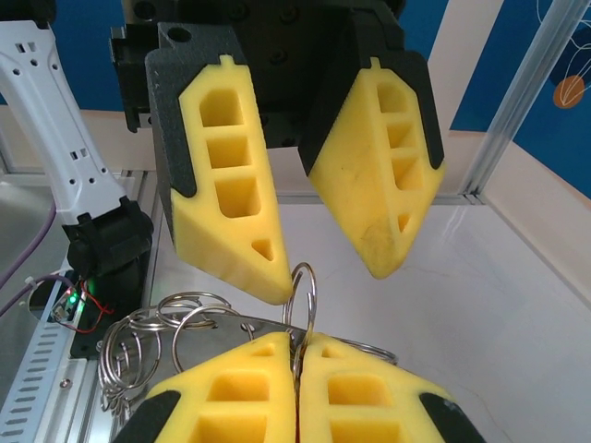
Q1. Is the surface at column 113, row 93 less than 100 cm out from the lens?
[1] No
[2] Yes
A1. [2]

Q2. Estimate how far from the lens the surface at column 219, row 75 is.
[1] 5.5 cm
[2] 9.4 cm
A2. [2]

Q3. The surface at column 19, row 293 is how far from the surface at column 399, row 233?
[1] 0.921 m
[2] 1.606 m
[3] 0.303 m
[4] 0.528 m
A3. [4]

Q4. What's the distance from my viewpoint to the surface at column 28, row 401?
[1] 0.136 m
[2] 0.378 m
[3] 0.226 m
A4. [2]

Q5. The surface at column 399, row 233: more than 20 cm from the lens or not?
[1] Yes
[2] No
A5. [2]

